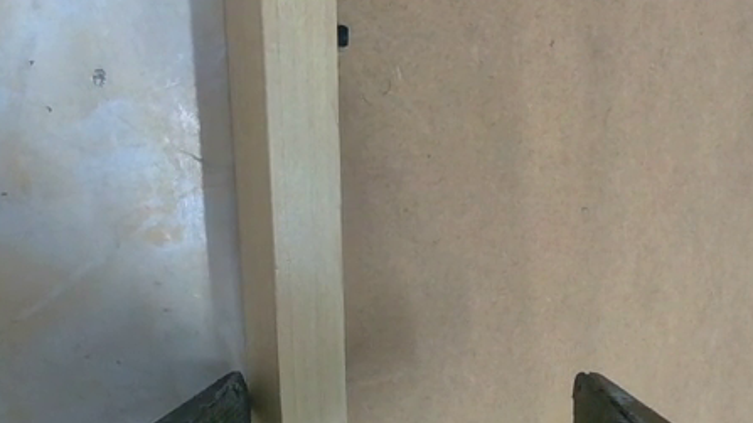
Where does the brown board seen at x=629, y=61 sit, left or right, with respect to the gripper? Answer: right
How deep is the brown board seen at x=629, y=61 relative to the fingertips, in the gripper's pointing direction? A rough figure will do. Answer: roughly 4 in
